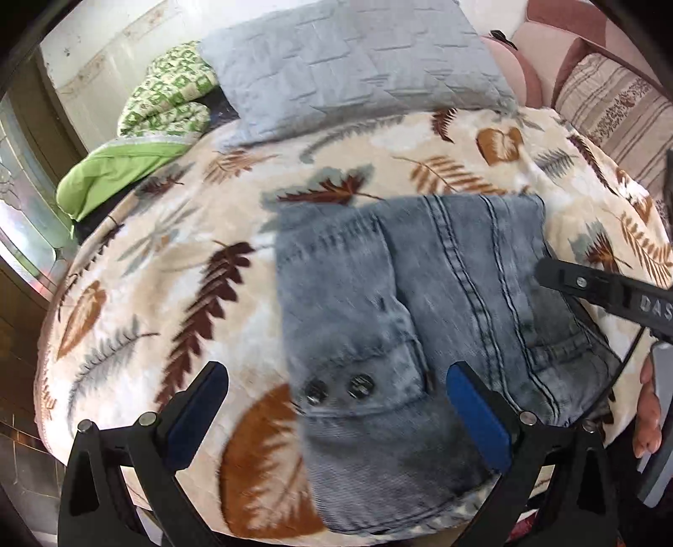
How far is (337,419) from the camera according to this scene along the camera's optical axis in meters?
0.124

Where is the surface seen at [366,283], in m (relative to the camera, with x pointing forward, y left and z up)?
(0.165, -0.020, 0.003)

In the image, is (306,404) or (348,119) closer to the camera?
(306,404)

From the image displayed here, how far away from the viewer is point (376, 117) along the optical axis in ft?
1.339

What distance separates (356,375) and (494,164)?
361 millimetres

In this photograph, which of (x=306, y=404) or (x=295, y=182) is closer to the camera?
(x=306, y=404)

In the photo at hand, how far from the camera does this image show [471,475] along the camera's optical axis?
8.9 centimetres

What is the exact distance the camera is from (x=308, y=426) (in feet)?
0.417

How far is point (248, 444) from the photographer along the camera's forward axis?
15.5 centimetres

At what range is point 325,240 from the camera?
0.587 feet

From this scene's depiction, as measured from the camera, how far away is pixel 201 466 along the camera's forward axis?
14.7 cm

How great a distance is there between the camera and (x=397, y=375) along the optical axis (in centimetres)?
12.9

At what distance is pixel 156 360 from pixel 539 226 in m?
0.367

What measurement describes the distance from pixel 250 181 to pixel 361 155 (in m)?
0.170

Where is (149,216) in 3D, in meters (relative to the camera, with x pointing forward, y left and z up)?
(0.364, 0.331, 0.130)

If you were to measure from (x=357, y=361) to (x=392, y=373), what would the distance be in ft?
0.068

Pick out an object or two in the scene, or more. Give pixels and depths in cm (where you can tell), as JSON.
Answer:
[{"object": "leaf-patterned blanket", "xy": [189, 274], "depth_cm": 25.4}, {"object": "striped cushion", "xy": [610, 110]}, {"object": "green patterned quilt", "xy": [168, 105], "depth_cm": 39.4}, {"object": "grey quilted pillow", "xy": [358, 63]}]
